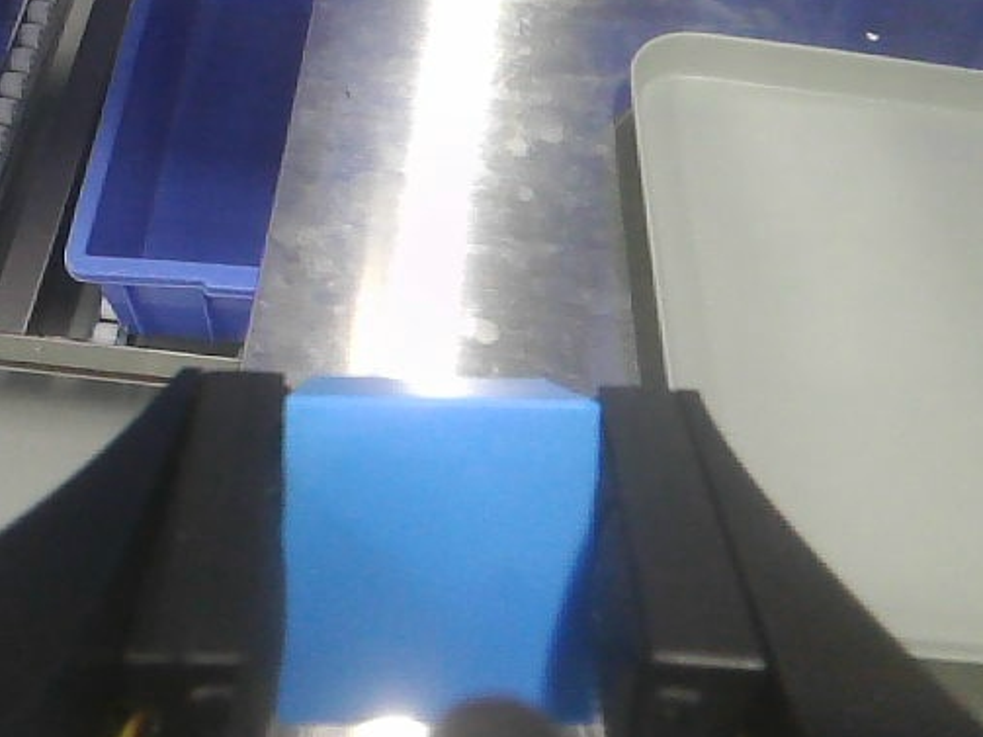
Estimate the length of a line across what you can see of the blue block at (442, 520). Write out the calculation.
Real span ≈ 3.6 cm
Edges: (440, 712), (445, 384)
Apparent span = √((445 − 440)² + (712 − 384)²) = 328 px
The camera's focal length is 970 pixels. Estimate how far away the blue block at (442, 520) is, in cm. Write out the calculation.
Depth = focal length × real span ÷ apparent span = 970 × 3.6 ÷ 328 = 10.6 cm
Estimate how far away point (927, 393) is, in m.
0.314
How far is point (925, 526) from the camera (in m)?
0.286
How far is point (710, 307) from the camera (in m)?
0.324
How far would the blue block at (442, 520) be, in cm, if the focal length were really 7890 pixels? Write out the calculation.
Depth = focal length × real span ÷ apparent span = 7890 × 3.6 ÷ 328 = 86.6 cm
